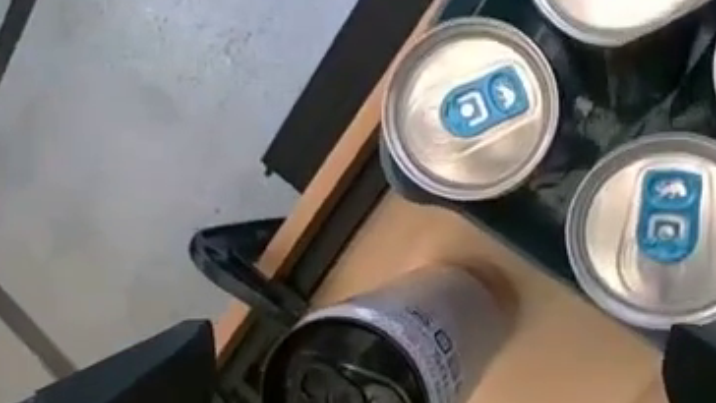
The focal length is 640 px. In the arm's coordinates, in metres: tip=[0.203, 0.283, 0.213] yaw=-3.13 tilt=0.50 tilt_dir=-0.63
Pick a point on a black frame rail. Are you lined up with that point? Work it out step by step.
Black frame rail: pixel (353, 227)
Spot straight below the gripper: (553, 269)
Offset right in the picture ≈ -0.109 m
Offset up in the picture ≈ 0.016 m
Picture right, in the arm's axes = (cos(yaw), sin(yaw)) = (cos(-3.13), sin(-3.13)) = (-1.000, -0.012)
Picture up, in the arm's axes = (-sin(yaw), cos(yaw)) = (0.012, -1.000)
Move = offset right · picture right + offset up · picture up = -0.109 · (-1.000, -0.012) + 0.016 · (0.012, -1.000) = (0.109, -0.015) m
Target = tip + move = (0.203, 0.283) + (0.109, -0.015) = (0.312, 0.268) m
Distance to move = √(0.109² + (-0.015)²) = 0.110 m
Lined up (within 0.02 m)? 0.110 ≥ 0.02, so no
